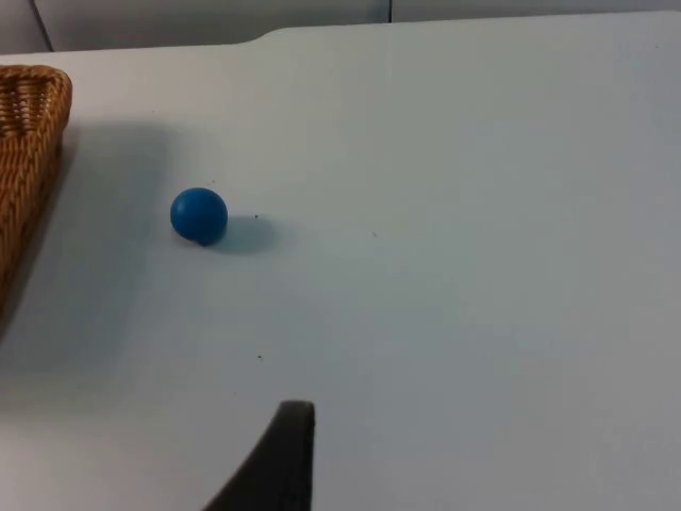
width of the ball	1.7 in
the ball distance from viewpoint	19.3 in
the basket z-depth	19.6 in
d(the basket at (27,160), the ball at (199,216))	5.5 in
